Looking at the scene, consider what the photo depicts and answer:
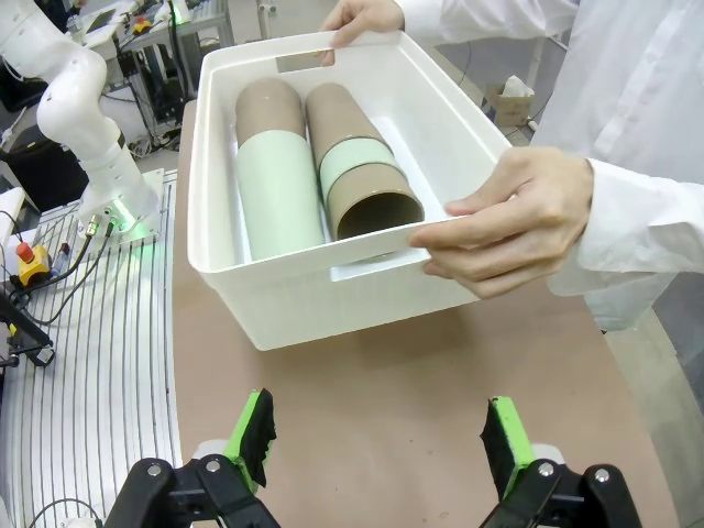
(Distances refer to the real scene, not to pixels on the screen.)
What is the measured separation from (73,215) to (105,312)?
373 millimetres

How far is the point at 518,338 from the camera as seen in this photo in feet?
1.670

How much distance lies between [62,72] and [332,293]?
676 mm

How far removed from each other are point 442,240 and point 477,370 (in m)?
0.308

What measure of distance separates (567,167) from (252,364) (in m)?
0.428

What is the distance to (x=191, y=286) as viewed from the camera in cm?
57.3

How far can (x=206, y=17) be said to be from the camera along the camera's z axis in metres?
1.776

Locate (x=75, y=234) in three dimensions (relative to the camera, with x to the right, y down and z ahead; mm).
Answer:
(-705, -99, 831)

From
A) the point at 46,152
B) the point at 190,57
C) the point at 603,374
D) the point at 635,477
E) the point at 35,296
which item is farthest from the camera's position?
the point at 190,57

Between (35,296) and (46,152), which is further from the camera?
(46,152)

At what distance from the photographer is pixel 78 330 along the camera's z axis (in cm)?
68.5

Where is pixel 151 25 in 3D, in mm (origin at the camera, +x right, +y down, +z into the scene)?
(-1126, -1384, 1699)

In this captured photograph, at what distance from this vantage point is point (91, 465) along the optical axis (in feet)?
1.737

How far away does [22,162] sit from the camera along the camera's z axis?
5.359 ft

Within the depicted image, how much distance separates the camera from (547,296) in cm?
54.4

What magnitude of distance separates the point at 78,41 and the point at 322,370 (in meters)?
2.513

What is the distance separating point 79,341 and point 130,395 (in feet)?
0.621

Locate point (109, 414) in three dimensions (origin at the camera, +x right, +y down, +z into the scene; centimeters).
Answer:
(-43.8, 25.2, 58.9)

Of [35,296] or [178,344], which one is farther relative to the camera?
[35,296]

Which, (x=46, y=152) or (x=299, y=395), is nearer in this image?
(x=299, y=395)

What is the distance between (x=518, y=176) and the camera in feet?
0.757

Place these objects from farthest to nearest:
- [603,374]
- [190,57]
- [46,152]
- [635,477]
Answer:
1. [190,57]
2. [46,152]
3. [603,374]
4. [635,477]

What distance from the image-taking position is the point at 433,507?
1.280ft
